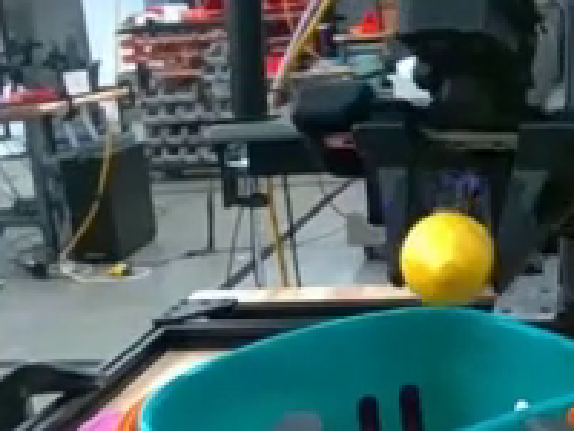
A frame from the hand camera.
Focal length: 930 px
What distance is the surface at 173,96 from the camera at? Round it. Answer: 455 cm
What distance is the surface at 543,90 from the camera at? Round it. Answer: 43 cm
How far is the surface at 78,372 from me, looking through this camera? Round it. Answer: 67 cm
